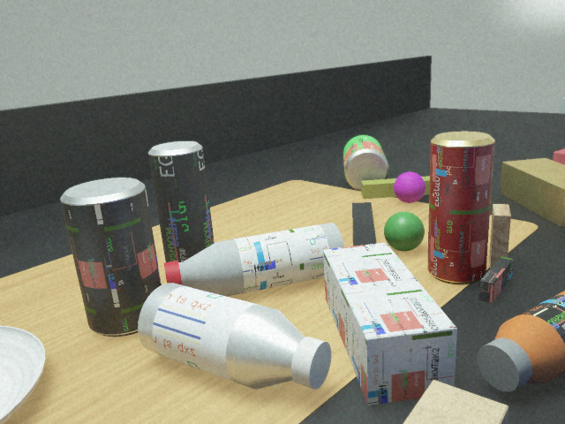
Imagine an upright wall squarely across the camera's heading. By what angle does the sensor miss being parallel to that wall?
19°
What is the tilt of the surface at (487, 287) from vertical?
0°
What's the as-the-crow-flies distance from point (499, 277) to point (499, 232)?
2 inches
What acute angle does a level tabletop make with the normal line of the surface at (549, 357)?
20°
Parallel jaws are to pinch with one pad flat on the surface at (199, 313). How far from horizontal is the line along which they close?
61°
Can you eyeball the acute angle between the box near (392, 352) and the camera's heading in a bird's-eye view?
5°
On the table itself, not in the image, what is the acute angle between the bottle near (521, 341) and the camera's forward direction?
60°
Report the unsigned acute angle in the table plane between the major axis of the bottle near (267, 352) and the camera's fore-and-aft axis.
57°
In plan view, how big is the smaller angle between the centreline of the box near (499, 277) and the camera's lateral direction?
51°
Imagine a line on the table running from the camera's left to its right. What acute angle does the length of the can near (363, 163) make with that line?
84°
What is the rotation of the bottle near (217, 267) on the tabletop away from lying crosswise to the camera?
16°
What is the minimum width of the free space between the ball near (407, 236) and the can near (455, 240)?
1 inch
